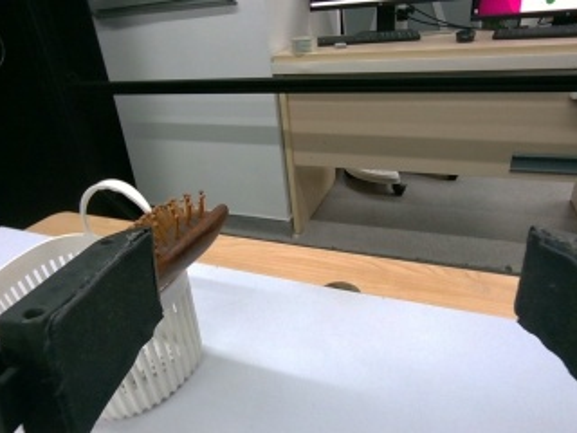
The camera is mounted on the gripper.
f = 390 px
camera to the basket near (155, 361) distance pls
Answer in meters.
Answer:
0.30 metres
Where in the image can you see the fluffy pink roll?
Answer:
I can't spot any fluffy pink roll.
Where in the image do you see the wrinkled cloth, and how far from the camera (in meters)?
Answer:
I'd need a view that shows the wrinkled cloth, and this one doesn't.
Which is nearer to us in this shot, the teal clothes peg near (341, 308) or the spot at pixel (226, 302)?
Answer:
I can't answer that: there isn't a teal clothes peg in the photo.
When you look at this photo, can you tell me which of the two, the spot at pixel (177, 390) or the spot at pixel (374, 231), is positioned farther away from the camera that took it?
Answer:
the spot at pixel (374, 231)
